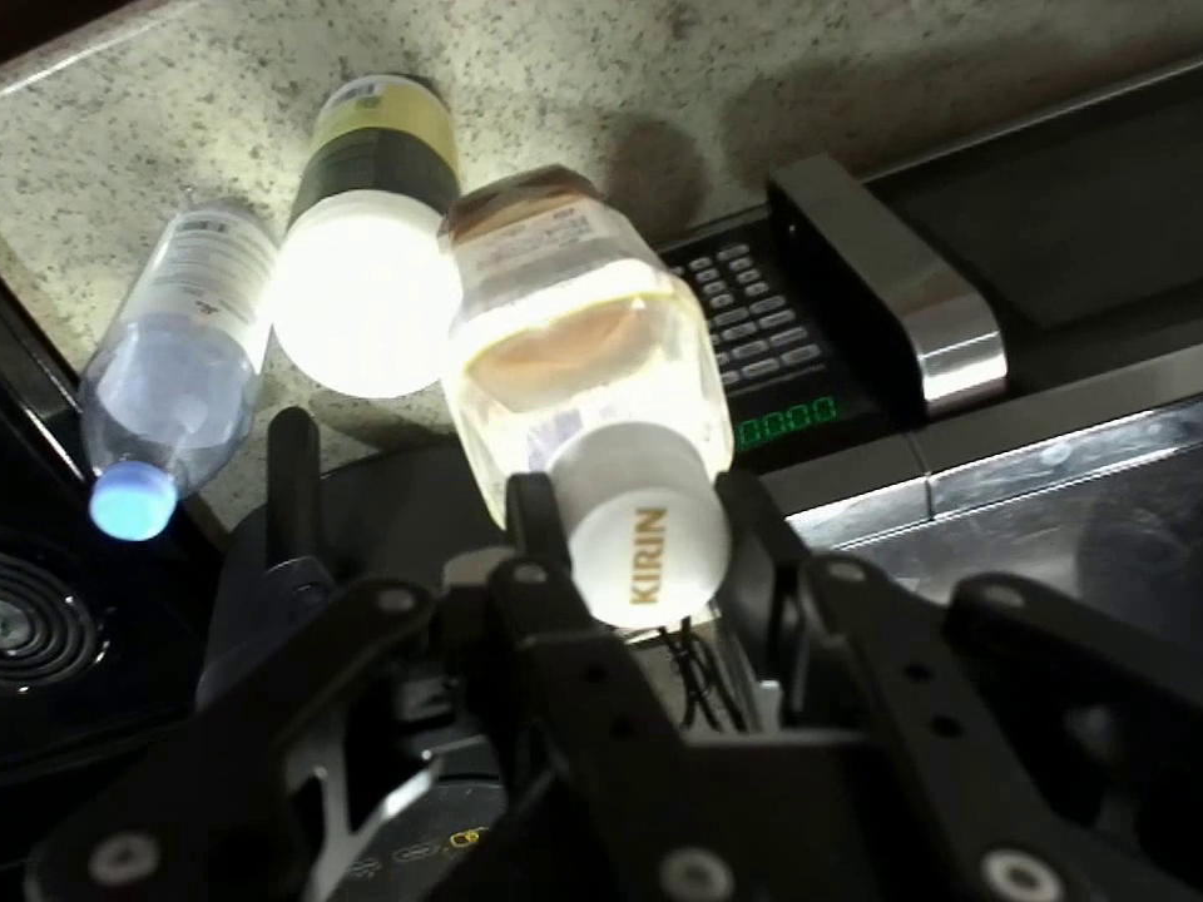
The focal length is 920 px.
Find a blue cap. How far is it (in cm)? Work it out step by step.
Position in the image: (132, 496)
Edge pixels: (95, 482), (168, 519)
Apparent size = √((168 − 95)² + (519 − 482)²) = 82 px
Physical size ≈ 3.2 cm
Depth = focal length × physical size ÷ apparent size = 920 × 3.2 ÷ 82 = 35.9 cm
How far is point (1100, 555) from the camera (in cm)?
39.0
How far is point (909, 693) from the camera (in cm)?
9.4
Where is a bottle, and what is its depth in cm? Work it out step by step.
Position in the image: (583, 373)
Edge pixels: (459, 433), (715, 368)
Apparent size = √((715 − 459)² + (433 − 368)²) = 264 px
Physical size ≈ 5.8 cm
Depth = focal length × physical size ÷ apparent size = 920 × 5.8 ÷ 264 = 20.2 cm
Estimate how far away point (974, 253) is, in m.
0.444
